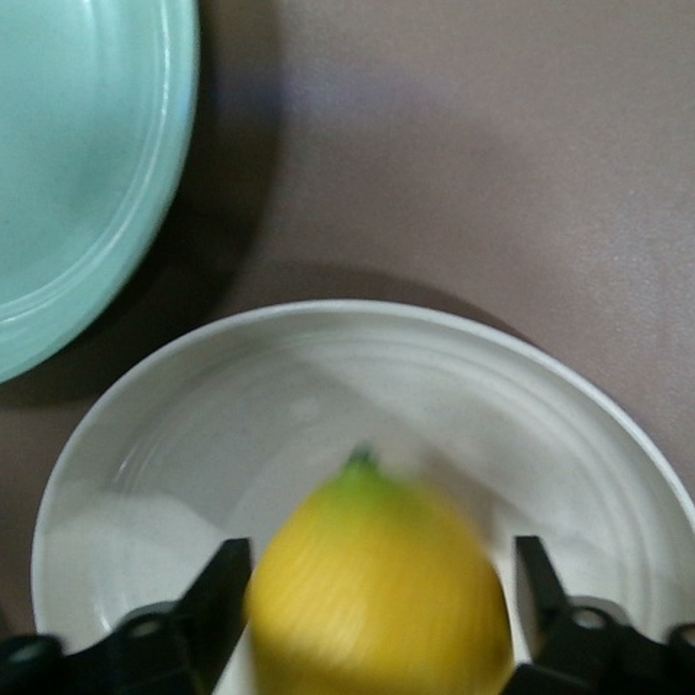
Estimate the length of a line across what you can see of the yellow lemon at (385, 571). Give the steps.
True size ≈ 6.0 cm
Endpoints: (254, 571), (495, 571)
Size in pixels = 495 - 254 = 241 px
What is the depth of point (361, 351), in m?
0.15
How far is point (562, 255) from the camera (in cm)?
15.6
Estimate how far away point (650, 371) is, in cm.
16.2
